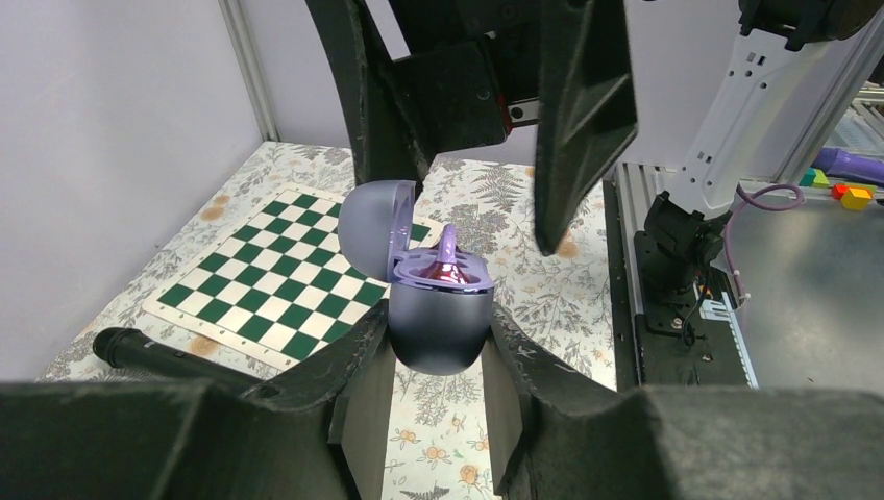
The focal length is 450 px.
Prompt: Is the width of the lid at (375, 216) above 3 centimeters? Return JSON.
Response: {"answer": false}

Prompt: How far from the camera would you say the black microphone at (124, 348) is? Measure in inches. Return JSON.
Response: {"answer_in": 21.0}

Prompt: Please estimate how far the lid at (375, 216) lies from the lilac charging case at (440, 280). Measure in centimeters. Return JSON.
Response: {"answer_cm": 2.2}

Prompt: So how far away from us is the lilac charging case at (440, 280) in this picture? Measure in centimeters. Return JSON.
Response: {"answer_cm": 10.8}

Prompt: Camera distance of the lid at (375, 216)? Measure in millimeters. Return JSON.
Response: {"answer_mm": 108}

